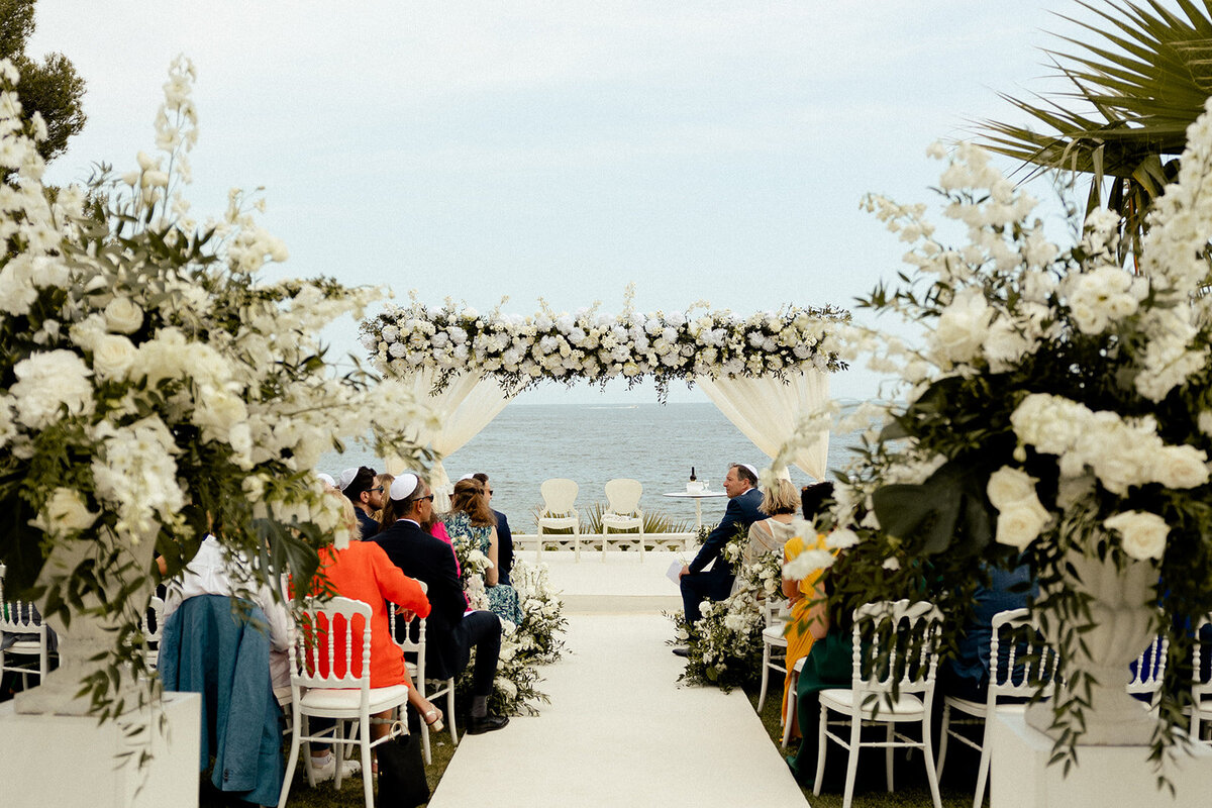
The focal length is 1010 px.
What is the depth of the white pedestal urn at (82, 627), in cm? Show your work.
Edge pixels: (90, 543), (54, 714)
Physical span ≈ 36.5 cm
Span in pixels = √((90 - 54)² + (714 - 543)²) = 175 px
Depth = focal length × physical span / span in pixels = 1010 × 36.5 / 175 = 210.7 cm
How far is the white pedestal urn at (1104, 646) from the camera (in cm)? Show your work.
Edge pixels: (1091, 557), (1091, 746)
Physical span ≈ 36.4 cm
Span in pixels = 746 - 557 = 189 px
Depth = focal length × physical span / span in pixels = 1010 × 36.4 / 189 = 194.5 cm
